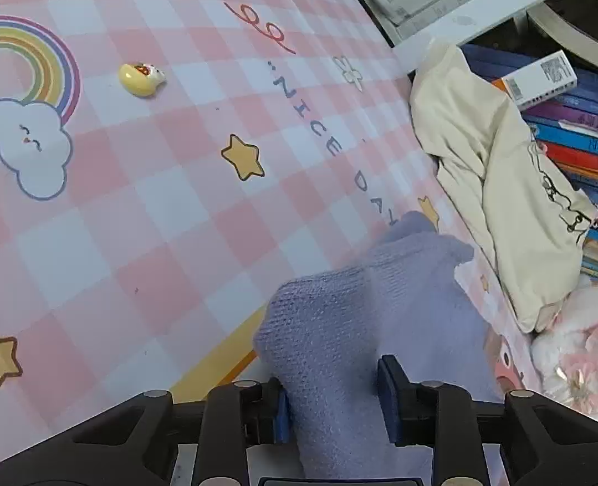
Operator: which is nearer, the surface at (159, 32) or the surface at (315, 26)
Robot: the surface at (159, 32)
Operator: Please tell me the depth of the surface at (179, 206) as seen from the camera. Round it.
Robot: 0.16 m
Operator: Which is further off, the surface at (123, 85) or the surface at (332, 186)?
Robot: the surface at (332, 186)
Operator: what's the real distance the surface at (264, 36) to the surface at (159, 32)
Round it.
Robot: 0.09 m
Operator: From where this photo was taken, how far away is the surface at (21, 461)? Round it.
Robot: 0.06 m
